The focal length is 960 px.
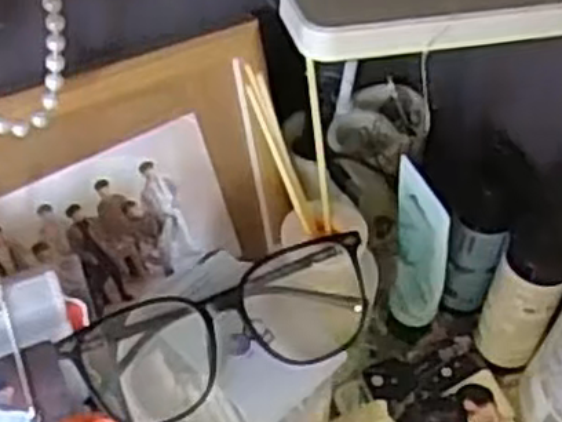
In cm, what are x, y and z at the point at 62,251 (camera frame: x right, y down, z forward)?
(-11.8, 2.2, 52.2)

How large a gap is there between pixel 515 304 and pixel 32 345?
9.81 inches

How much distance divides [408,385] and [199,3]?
0.785ft

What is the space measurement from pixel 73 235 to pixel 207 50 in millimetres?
122

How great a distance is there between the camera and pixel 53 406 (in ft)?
1.559

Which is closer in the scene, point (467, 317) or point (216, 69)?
point (216, 69)

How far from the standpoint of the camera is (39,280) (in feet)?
1.470

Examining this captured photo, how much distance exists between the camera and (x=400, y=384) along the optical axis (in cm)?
54.2

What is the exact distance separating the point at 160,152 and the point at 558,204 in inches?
8.29

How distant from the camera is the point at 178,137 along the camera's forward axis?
522mm

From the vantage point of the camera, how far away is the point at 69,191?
0.510 m

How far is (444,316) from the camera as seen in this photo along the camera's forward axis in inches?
23.18

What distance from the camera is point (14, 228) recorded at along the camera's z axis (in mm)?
507

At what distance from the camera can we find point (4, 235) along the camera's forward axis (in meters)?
0.505

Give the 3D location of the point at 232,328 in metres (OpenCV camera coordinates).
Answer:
(-0.023, 0.055, 0.448)

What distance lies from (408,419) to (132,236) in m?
0.183

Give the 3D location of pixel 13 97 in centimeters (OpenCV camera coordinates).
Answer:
(-12.7, -5.4, 46.1)

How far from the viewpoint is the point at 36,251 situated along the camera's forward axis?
0.516 m

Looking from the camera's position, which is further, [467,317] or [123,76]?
[467,317]

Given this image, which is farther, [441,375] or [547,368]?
[441,375]

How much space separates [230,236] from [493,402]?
17.7cm
